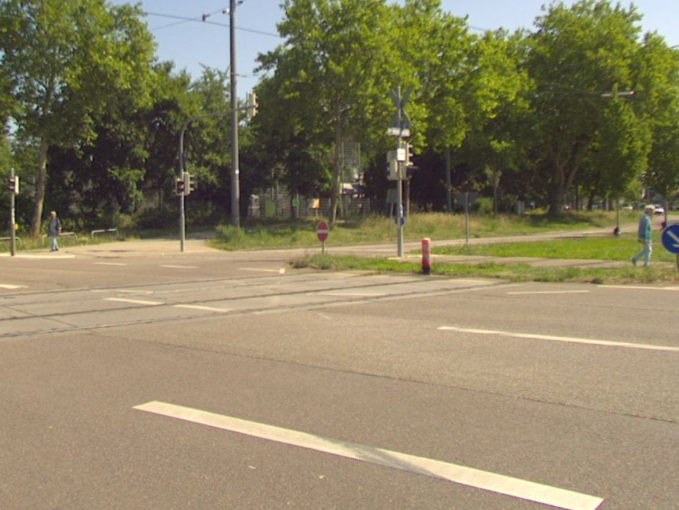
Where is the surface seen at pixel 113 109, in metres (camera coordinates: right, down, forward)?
(-10.90, -6.86, 36.05)

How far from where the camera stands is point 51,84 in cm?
3488

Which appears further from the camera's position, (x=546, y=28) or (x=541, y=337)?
(x=546, y=28)

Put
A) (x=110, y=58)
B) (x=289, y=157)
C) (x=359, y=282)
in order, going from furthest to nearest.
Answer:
(x=289, y=157) → (x=110, y=58) → (x=359, y=282)

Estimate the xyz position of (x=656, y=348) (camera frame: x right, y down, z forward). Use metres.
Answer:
(3.08, 0.88, 8.56)

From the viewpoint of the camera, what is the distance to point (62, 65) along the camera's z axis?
37.0 metres

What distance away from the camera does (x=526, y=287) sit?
15.3 meters

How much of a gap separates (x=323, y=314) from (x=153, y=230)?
31.9 m

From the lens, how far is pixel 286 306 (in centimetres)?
1227

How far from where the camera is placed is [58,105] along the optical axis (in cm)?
3748

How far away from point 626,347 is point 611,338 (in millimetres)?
689

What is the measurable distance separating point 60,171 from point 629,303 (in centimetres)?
3595

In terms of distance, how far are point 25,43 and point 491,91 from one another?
27.7 m

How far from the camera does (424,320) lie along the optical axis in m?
10.3

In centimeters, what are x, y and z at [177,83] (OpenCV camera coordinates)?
(-950, -982, 4446)

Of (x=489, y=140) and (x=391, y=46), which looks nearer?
(x=391, y=46)

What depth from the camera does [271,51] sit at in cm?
4400

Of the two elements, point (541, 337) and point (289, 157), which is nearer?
point (541, 337)

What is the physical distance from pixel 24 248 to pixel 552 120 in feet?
135

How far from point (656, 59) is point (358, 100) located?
30.4 m

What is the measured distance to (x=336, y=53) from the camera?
39.2 metres

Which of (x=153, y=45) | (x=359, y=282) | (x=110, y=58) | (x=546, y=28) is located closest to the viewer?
(x=359, y=282)

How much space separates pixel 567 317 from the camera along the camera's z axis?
10961 millimetres
